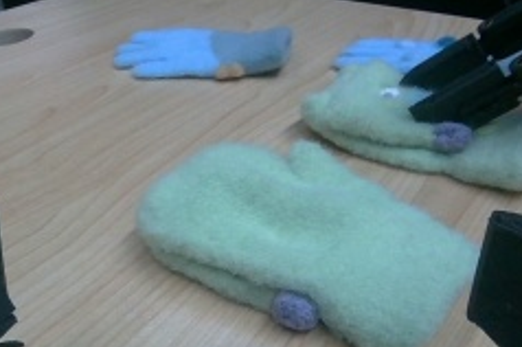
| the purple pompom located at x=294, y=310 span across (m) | 0.014 |
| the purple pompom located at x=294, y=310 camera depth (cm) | 15.1 |
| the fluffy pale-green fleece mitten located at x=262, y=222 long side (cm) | 10.6 |
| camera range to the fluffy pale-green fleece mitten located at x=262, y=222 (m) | 0.172 |
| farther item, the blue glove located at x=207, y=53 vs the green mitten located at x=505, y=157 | blue glove |
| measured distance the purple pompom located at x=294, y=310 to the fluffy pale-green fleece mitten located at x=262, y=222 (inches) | 1.4 |
